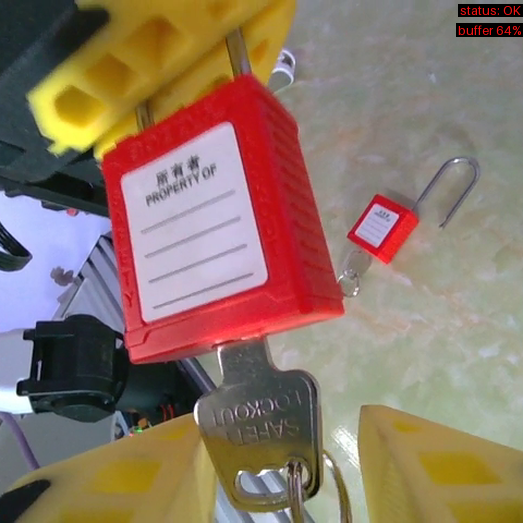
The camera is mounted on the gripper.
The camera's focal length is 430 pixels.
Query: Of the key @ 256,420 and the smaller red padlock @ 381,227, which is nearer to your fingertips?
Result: the key
